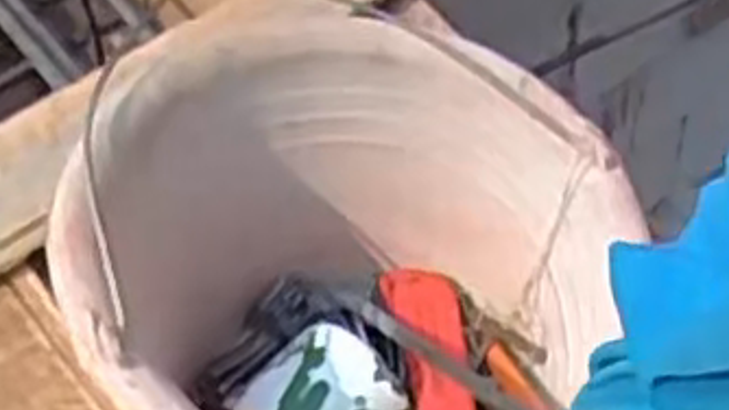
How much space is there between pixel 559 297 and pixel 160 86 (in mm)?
206

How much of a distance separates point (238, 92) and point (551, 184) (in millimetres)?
153

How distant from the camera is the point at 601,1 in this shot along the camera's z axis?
1549mm

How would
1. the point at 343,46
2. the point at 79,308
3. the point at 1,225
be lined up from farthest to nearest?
the point at 1,225
the point at 343,46
the point at 79,308

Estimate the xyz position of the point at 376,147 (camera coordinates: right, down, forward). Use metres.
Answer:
(0.006, -0.029, 0.727)

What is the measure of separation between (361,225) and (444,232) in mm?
43

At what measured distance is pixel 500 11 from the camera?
4.957ft

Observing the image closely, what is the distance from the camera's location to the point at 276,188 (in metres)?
0.735

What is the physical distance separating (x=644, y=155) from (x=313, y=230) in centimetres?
137.0

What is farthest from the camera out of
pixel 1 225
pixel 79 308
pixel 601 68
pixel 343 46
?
pixel 601 68

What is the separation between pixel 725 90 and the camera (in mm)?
1968

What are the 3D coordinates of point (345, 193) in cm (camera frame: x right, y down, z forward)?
(-0.9, -0.6, 74.3)

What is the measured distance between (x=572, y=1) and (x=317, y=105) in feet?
3.027

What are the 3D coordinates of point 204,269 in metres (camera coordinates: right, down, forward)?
(-0.080, 0.032, 0.747)

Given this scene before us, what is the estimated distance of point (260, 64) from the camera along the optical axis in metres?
0.680

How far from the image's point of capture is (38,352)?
29.63 inches

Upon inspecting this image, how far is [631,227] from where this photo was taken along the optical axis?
2.124 ft

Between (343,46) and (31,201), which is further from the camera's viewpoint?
(31,201)

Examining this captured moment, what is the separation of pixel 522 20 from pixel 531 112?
35.31 inches

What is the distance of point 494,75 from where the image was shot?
66.8cm

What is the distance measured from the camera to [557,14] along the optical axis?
1.574 metres

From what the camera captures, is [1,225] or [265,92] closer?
[265,92]

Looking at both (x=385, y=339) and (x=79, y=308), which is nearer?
(x=79, y=308)
